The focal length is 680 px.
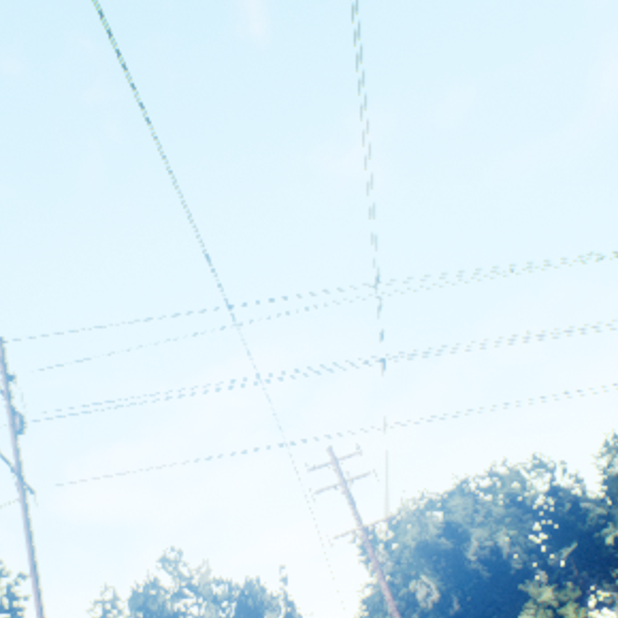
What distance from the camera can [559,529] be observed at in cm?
8067

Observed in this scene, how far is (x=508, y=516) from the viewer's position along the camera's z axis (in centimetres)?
7643

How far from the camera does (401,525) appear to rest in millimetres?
66913

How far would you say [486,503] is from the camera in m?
79.7
